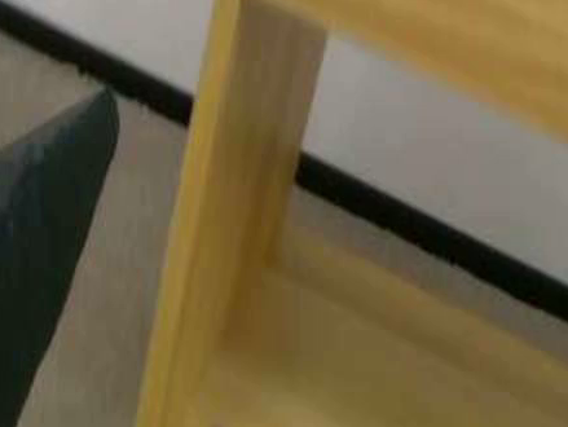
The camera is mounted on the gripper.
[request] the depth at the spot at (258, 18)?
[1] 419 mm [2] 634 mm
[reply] 1
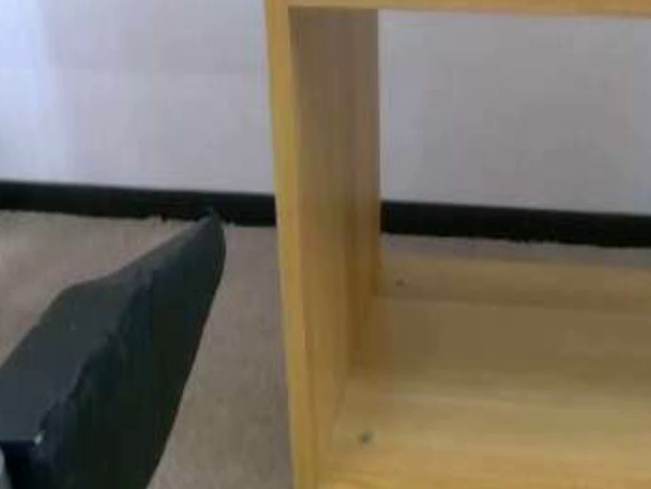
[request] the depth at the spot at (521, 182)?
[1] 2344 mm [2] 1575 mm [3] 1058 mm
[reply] 3
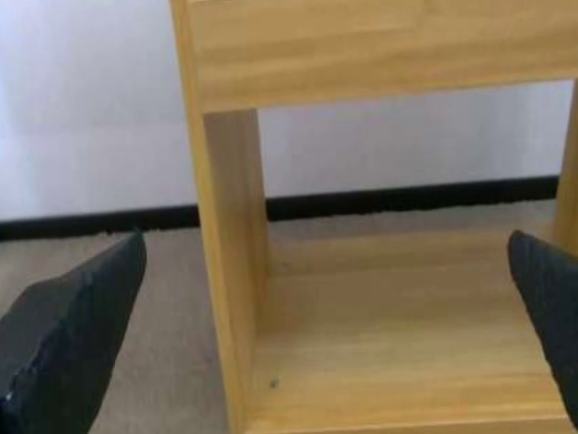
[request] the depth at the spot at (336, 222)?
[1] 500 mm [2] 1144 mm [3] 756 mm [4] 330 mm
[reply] 2
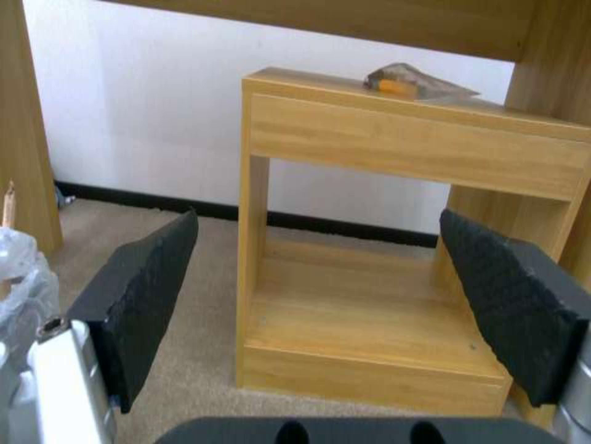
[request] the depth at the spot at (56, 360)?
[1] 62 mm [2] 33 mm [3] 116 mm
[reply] 1
